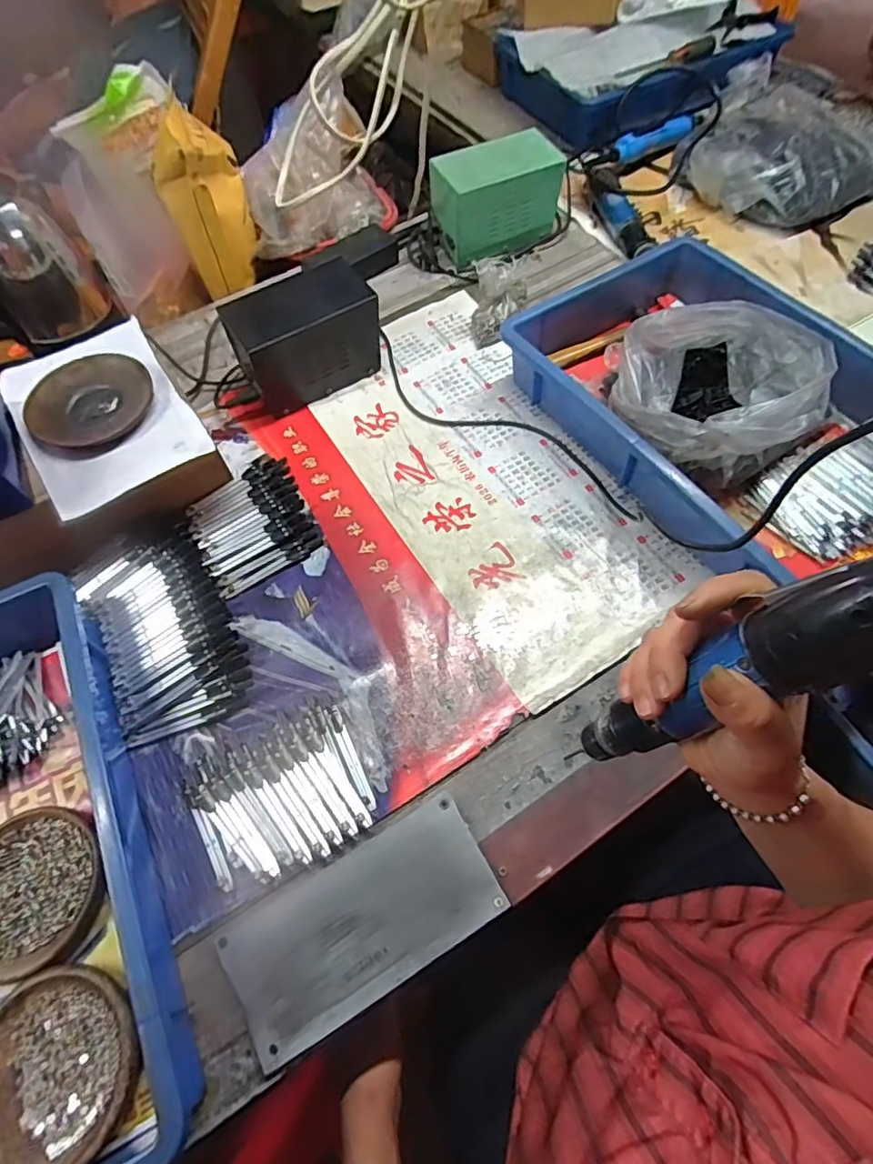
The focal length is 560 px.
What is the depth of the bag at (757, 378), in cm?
57.1
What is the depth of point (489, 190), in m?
0.732
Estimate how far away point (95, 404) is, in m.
0.548
